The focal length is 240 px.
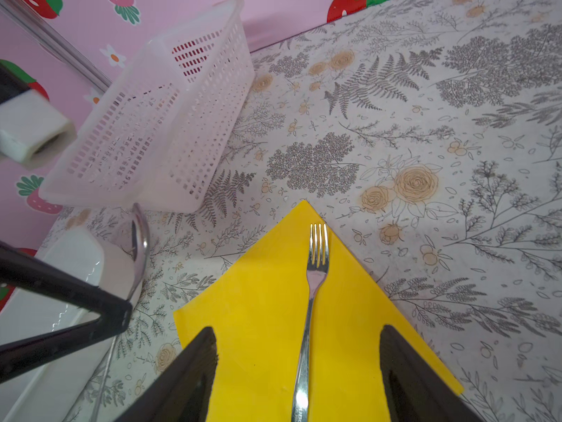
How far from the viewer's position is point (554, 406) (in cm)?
13.3

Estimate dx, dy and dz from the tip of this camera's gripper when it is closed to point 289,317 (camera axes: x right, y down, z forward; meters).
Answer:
(0.003, 0.046, 0.134)

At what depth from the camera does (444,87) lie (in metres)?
0.26

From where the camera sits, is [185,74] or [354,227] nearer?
[354,227]

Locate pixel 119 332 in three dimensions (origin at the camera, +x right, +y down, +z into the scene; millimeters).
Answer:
(-94, 66, 148)

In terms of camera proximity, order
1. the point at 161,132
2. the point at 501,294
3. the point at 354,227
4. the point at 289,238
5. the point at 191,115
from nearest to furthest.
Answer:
the point at 501,294 < the point at 354,227 < the point at 289,238 < the point at 191,115 < the point at 161,132

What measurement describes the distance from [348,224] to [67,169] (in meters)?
0.44

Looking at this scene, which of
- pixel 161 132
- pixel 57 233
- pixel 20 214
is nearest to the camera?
pixel 161 132

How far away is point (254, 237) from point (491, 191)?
24.2 centimetres

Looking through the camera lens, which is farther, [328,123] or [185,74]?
[185,74]

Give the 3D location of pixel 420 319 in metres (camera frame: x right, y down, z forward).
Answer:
(0.111, 0.080, 0.182)

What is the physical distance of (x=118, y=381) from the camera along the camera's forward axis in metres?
0.29

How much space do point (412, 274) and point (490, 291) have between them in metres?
0.05

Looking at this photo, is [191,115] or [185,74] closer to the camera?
[191,115]

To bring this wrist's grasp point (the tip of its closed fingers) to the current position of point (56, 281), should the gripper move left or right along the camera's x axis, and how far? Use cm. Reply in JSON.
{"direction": "left", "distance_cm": 11.9}

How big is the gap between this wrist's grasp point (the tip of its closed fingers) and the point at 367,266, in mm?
143

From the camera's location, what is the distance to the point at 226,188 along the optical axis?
1.159ft

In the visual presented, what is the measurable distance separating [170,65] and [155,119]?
0.12 meters

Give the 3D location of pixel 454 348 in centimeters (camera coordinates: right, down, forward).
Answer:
(12.7, 9.4, 16.5)

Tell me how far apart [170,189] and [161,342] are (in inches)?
6.60

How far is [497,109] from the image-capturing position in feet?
0.72

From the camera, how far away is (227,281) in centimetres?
28.1

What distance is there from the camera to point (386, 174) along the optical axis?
0.25m

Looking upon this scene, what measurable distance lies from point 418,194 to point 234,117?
30.6 cm

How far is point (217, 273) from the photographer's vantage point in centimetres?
29.6

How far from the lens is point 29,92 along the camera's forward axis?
0.419 feet

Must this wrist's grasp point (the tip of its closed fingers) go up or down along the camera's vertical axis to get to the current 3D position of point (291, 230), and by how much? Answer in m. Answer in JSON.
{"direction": "up", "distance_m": 0.028}
